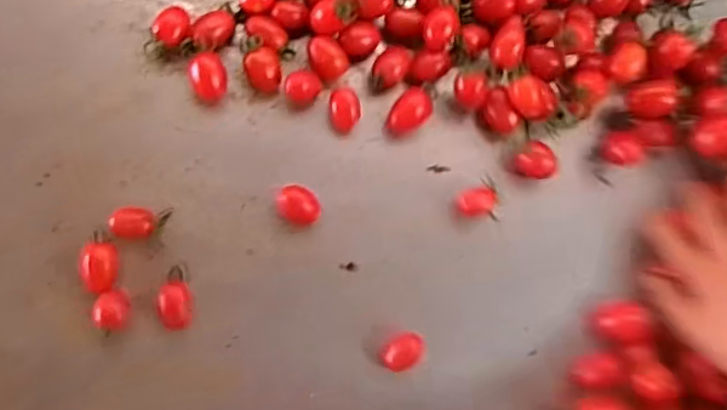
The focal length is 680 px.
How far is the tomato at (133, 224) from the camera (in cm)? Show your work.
Endpoints: (106, 224), (160, 224)
Real span ≈ 4.0 cm
Span in the image = 160 - 106 = 54 px
Depth = focal length · real span / span in the image = 680 · 4.0 / 54 = 50.4 cm
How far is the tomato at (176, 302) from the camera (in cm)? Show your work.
Endpoints: (173, 279), (173, 330)
Real span ≈ 3.7 cm
Span in the image = 330 - 279 = 51 px
Depth = focal length · real span / span in the image = 680 · 3.7 / 51 = 49.3 cm
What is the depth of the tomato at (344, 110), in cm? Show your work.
Endpoints: (344, 86), (344, 135)
Real span ≈ 3.9 cm
Span in the image = 135 - 86 = 49 px
Depth = focal length · real span / span in the image = 680 · 3.9 / 49 = 54.1 cm
